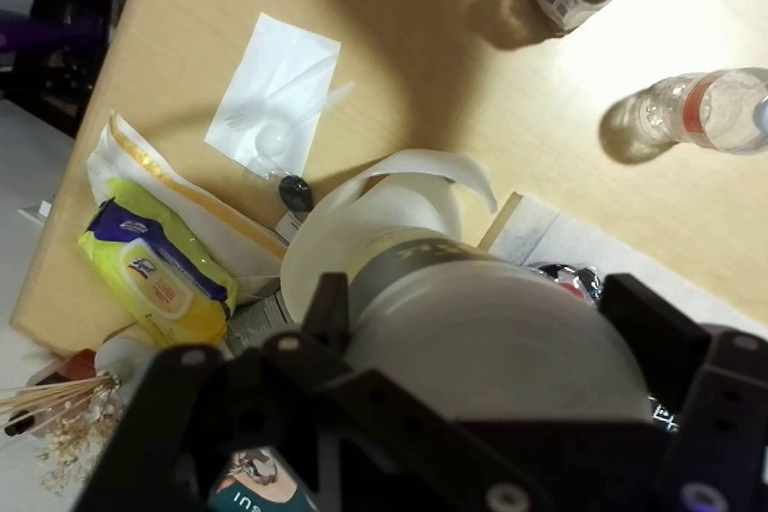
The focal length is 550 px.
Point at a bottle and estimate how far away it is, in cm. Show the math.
Pixel: (730, 109)
Edges: (717, 71), (724, 151)
Size in the image = √((724 - 717)² + (151 - 71)²) = 80 px
Actual size ≈ 6.4 cm
Depth = focal length · actual size / size in the image = 550 · 6.4 / 80 = 44.0 cm
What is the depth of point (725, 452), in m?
0.079
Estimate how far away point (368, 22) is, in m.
0.597
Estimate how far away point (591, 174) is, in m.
0.601
